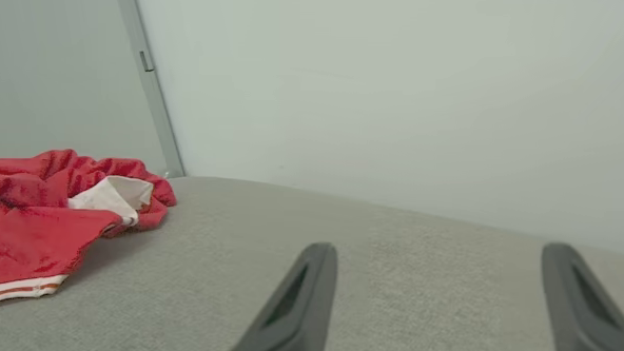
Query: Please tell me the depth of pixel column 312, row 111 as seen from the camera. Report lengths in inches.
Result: Somewhere near 32.3 inches.
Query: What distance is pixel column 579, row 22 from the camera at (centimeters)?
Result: Estimated at 51.8 centimeters.
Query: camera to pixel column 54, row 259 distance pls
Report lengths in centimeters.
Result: Somewhere near 45.2 centimeters.
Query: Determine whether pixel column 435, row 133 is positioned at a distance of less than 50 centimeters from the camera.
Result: no
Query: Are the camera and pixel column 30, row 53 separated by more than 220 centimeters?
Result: no
